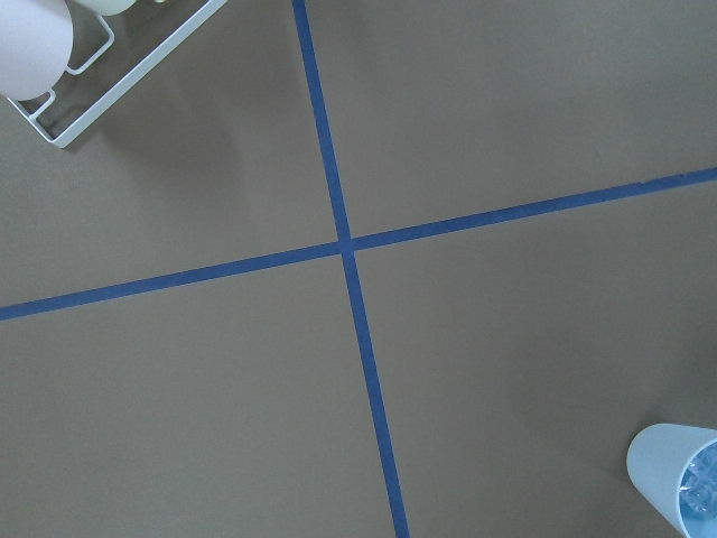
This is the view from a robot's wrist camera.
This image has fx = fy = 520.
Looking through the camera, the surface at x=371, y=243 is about four hundred one millimetres away.
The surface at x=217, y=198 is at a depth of four hundred four millimetres.
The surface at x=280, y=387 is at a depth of three hundred ninety-five millimetres.
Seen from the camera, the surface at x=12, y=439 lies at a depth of three hundred ninety-six millimetres.
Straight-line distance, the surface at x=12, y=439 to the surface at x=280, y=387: two hundred nine millimetres.
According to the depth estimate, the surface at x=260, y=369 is three hundred ninety-six millimetres from the camera.
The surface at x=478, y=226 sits four hundred one millimetres from the camera.
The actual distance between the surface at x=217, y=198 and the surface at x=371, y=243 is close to one hundred twenty-four millimetres.
